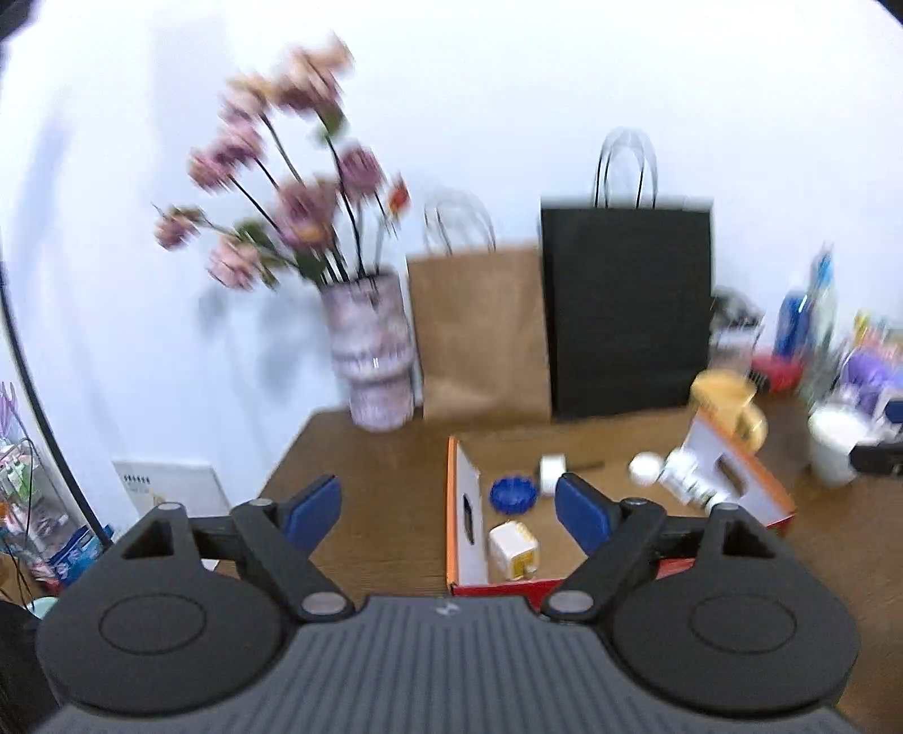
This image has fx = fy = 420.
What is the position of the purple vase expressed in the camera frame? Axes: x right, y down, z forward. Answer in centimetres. (-11.6, -7.5, 59.7)
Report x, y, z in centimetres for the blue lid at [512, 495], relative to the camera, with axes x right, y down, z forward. (7.3, 13.5, 46.6)
